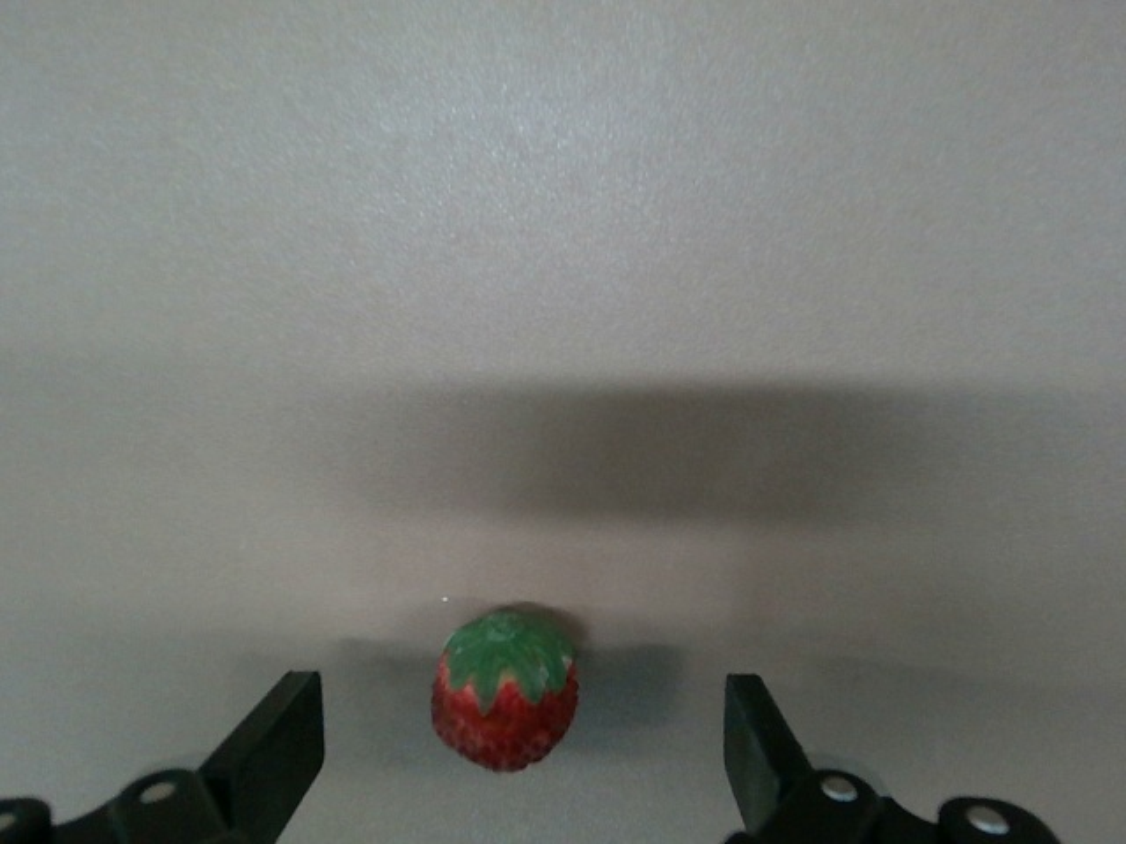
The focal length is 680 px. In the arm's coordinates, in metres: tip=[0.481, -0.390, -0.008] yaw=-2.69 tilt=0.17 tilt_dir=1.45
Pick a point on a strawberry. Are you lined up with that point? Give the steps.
Strawberry: pixel (505, 684)
Where the gripper would land: (525, 687)
Error right in the image ~ 0.000 m
Error up in the image ~ 0.013 m
Image right, in the arm's axes = (cos(yaw), sin(yaw)) = (cos(-2.69), sin(-2.69)) = (-0.900, -0.436)
Image up, in the arm's axes = (-sin(yaw), cos(yaw)) = (0.436, -0.900)
Move = error right * image right + error up * image up = 0.000 * (-0.900, -0.436) + 0.013 * (0.436, -0.900) = (0.006, -0.012) m
New position = tip + move = (0.481, -0.390) + (0.006, -0.012) = (0.487, -0.402) m
Distance to move = sqrt(0.006**2 + (-0.012)**2) = 0.013 m
Lined up (within 0.02 m)? 0.013 < 0.02, so yes
